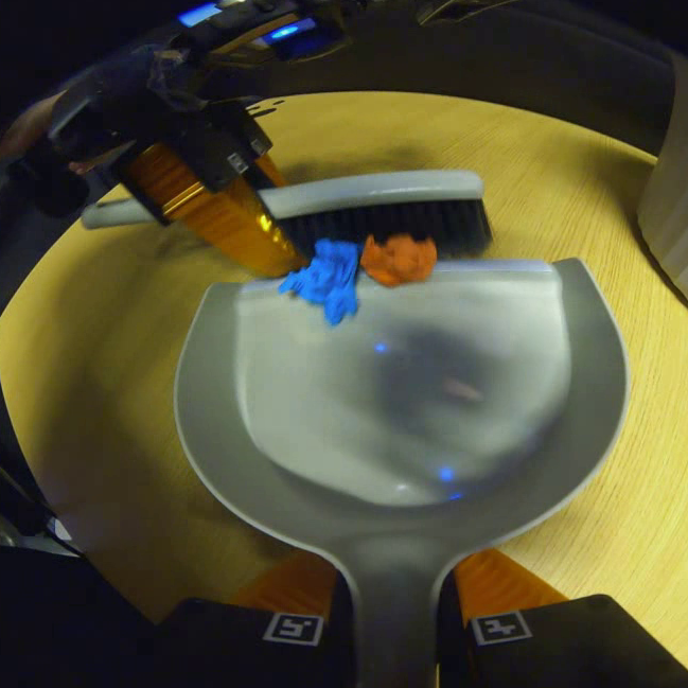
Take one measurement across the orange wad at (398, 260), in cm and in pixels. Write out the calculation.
Real size ~ 3.8 cm
Edge pixels: (360, 260), (437, 260)
Apparent size = 437 - 360 = 77 px
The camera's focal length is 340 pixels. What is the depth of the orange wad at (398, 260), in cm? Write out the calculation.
Distance = focal length * real size / apparent size = 340 * 3.8 / 77 = 16.8 cm
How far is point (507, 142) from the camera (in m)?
0.23
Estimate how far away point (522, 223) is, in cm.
19.3
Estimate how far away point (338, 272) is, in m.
0.17
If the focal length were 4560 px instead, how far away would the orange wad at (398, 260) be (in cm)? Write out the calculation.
Distance = focal length * real size / apparent size = 4560 * 3.8 / 77 = 225.0 cm
